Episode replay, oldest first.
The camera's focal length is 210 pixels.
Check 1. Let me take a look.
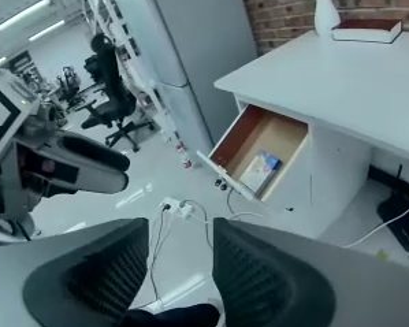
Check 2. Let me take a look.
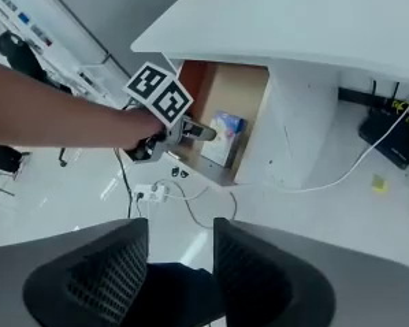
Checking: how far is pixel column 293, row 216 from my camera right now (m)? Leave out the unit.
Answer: 0.927
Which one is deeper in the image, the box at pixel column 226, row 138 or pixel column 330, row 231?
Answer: pixel column 330, row 231
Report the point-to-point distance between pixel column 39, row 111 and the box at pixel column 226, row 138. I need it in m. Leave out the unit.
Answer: 0.440
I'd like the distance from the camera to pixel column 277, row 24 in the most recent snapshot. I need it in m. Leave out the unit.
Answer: 0.272
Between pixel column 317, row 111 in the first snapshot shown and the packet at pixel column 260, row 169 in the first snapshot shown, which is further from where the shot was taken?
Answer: packet at pixel column 260, row 169 in the first snapshot shown
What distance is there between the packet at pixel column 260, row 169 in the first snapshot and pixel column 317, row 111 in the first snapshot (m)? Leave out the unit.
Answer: 0.340
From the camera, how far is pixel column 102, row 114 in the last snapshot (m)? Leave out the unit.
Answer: 0.291
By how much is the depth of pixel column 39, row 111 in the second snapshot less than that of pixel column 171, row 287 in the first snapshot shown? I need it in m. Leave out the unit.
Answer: 0.883
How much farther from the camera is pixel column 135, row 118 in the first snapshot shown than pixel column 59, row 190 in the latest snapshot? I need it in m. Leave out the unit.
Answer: 1.047
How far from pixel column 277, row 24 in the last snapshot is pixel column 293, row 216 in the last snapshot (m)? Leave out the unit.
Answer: 0.845
